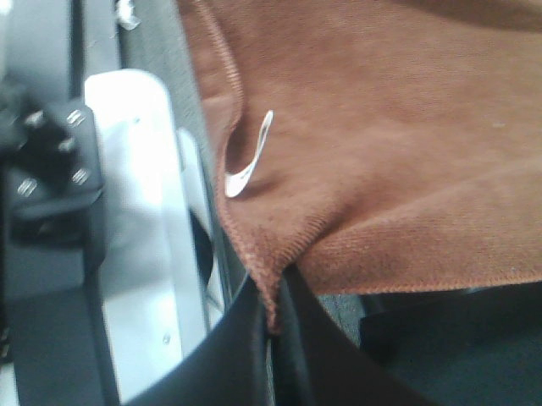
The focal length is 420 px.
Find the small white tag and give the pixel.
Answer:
[240,180]

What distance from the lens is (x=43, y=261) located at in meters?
0.281

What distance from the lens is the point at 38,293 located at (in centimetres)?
27.8

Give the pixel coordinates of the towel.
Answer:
(381, 127)

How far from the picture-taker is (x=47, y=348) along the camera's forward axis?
0.273 m
